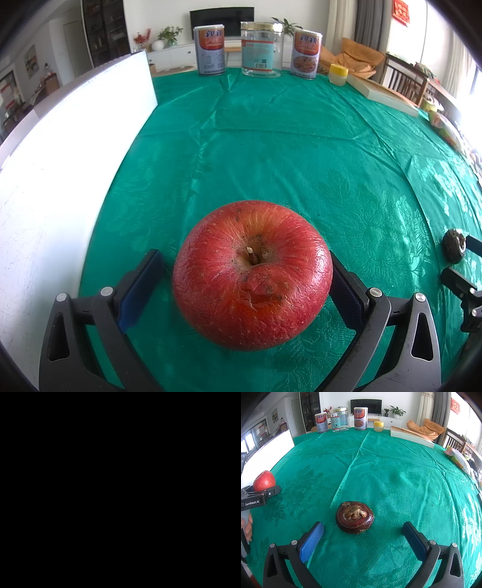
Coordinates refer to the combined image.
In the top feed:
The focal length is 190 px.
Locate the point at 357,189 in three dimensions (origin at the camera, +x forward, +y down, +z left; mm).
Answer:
(146, -9, -108)

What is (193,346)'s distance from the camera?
0.262ft

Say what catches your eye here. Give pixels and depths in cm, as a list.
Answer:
- red apple (252, 274): 5.9 cm

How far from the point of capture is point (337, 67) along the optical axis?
30.7cm

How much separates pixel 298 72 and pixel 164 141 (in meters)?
0.345

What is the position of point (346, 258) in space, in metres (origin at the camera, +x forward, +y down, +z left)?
(0.110, 0.041, -0.076)

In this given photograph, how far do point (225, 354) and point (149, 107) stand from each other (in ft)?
0.966

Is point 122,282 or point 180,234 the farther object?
point 180,234

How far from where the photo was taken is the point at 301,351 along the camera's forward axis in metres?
0.076

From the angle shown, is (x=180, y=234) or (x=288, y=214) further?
(x=180, y=234)

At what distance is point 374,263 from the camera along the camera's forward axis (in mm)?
106

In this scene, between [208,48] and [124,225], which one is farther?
[208,48]

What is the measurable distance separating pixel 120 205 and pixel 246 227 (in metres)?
0.124

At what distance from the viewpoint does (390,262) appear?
0.104 metres

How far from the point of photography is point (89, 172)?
119 mm

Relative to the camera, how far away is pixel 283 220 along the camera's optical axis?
0.074 meters

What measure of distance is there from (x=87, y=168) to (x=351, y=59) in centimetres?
243.2

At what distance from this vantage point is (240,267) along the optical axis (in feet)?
0.209
